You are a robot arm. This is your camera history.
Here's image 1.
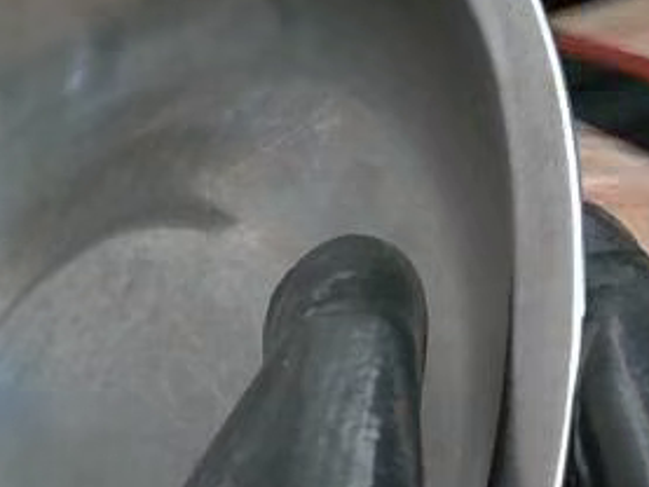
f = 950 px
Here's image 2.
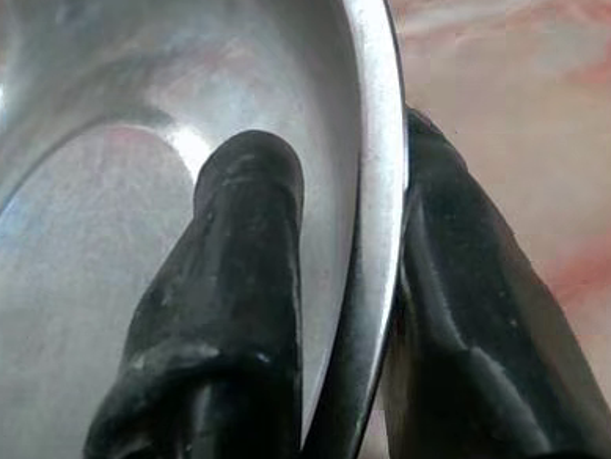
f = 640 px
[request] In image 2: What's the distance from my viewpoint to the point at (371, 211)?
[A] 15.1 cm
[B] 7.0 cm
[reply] [B] 7.0 cm
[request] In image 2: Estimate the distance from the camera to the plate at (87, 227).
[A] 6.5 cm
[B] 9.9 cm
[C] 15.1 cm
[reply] [C] 15.1 cm
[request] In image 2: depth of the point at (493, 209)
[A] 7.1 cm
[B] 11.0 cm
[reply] [A] 7.1 cm
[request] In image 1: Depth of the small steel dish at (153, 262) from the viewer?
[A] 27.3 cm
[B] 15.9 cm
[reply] [B] 15.9 cm
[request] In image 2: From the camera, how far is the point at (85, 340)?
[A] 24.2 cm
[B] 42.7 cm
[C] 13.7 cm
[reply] [C] 13.7 cm
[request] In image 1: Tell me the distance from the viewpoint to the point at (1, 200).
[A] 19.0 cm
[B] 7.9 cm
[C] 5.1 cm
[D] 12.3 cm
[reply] [A] 19.0 cm
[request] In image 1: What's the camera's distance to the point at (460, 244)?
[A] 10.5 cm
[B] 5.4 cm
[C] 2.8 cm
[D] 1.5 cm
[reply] [A] 10.5 cm
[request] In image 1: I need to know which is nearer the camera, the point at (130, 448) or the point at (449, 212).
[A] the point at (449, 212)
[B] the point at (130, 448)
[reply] [A] the point at (449, 212)
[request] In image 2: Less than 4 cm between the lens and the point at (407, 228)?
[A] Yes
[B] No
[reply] [B] No
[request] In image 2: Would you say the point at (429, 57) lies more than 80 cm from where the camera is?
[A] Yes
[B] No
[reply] [B] No
